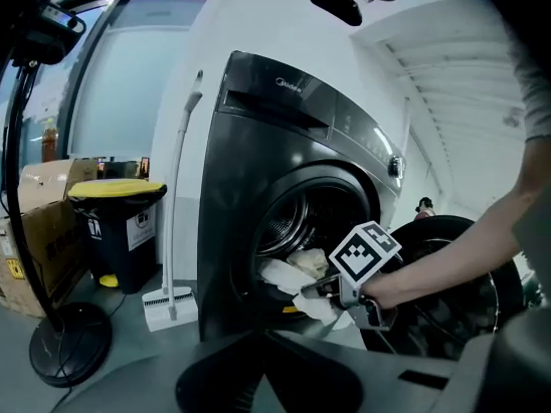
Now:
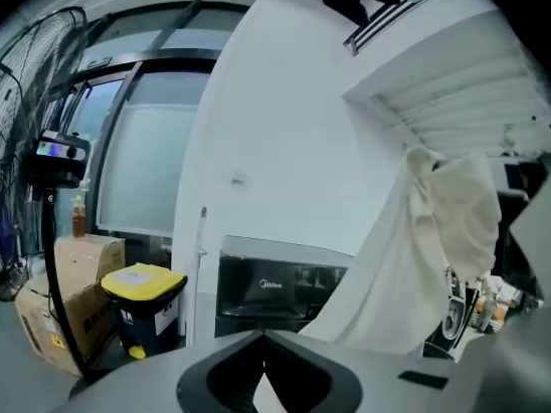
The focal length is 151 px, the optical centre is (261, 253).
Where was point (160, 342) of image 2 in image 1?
[133, 260]
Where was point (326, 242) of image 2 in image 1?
hidden
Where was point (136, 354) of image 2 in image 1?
[107, 282]
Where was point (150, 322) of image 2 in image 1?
[121, 230]
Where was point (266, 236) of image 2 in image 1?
hidden
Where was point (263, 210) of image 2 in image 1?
hidden
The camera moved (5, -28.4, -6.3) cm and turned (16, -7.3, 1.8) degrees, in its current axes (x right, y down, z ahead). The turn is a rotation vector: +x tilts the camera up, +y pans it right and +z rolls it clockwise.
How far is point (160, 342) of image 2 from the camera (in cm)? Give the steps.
In image 1: (133, 260)
Lens distortion: too large to triangulate
Estimated depth ≈ 72.7 cm
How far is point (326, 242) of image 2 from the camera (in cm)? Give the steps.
In image 1: hidden, so can't triangulate
Estimated depth ≈ 117.1 cm
